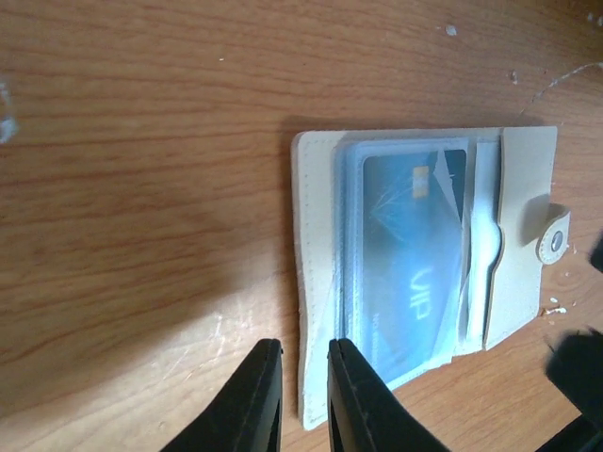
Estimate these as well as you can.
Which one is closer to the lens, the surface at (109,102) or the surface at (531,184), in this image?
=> the surface at (109,102)
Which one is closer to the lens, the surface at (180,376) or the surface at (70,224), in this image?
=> the surface at (70,224)
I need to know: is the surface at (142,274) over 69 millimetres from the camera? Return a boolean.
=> true
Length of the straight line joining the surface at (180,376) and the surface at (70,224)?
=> roughly 53 millimetres
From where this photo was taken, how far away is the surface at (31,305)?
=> roughly 86 millimetres
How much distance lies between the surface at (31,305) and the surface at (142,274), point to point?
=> roughly 25 millimetres
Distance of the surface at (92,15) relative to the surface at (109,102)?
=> roughly 19 millimetres
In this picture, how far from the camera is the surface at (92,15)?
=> roughly 82 millimetres
